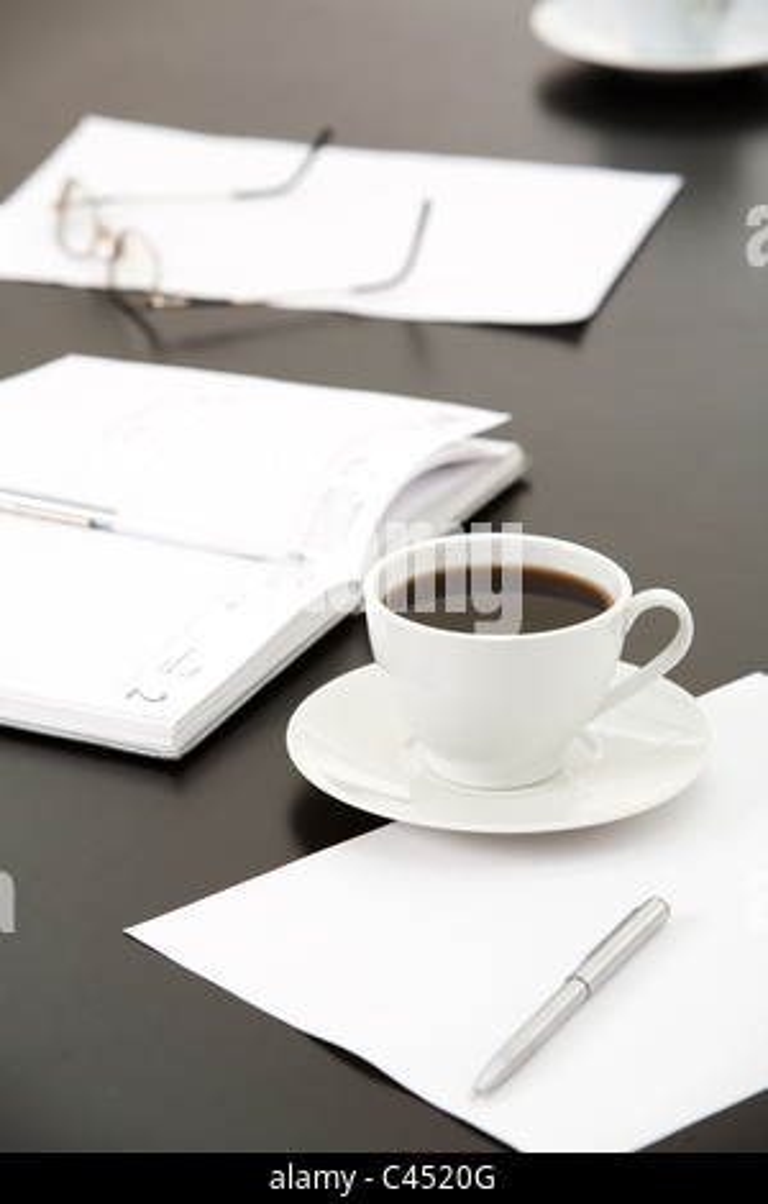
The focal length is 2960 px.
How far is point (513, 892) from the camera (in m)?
0.960
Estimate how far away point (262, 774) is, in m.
1.035
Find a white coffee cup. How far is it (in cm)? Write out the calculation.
Position in the image: (510, 672)
Edges: (385, 677), (692, 636)
Span in the image = √((692 − 385)² + (677 − 636)²) = 310 px
Actual span ≈ 10.2 cm
Depth = focal length × actual span ÷ span in the image = 2960 × 10.2 ÷ 310 = 97.4 cm
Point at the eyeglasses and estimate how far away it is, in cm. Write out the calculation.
Position in the image: (147, 257)
Edges: (57, 239), (421, 242)
Span in the image = √((421 − 57)² + (242 − 239)²) = 364 px
Actual span ≈ 19.0 cm
Depth = focal length × actual span ÷ span in the image = 2960 × 19.0 ÷ 364 = 154.5 cm
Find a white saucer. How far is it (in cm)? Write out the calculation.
Position in the image: (569, 800)
Edges: (293, 759), (702, 764)
Span in the image = √((702 − 293)² + (764 − 759)²) = 409 px
Actual span ≈ 14.0 cm
Depth = focal length × actual span ÷ span in the image = 2960 × 14.0 ÷ 409 = 101.3 cm
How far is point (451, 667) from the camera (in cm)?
96.8
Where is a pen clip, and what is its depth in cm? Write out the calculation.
Position in the image: (620, 943)
Edges: (582, 982), (666, 903)
Span in the image = √((666 − 582)² + (982 − 903)²) = 115 px
Actual span ≈ 3.6 cm
Depth = focal length × actual span ÷ span in the image = 2960 × 3.6 ÷ 115 = 92.7 cm
